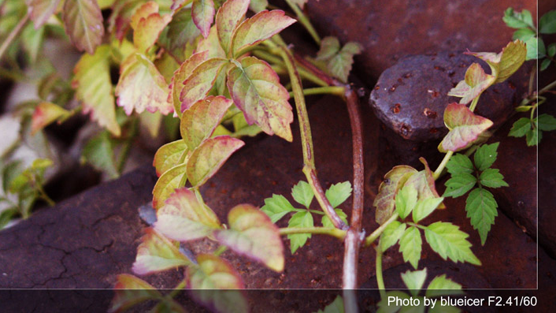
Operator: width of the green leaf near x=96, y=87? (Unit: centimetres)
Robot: That'd be about 2.4 cm.
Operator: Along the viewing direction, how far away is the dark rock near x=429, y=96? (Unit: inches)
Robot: Roughly 14.8 in.
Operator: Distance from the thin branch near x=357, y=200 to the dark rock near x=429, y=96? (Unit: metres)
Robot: Straight line: 0.068 m.
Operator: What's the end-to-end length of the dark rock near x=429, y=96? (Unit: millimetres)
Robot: Estimated 77 mm.
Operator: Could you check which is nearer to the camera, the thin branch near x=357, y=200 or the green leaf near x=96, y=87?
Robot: It looks like the thin branch is nearer.
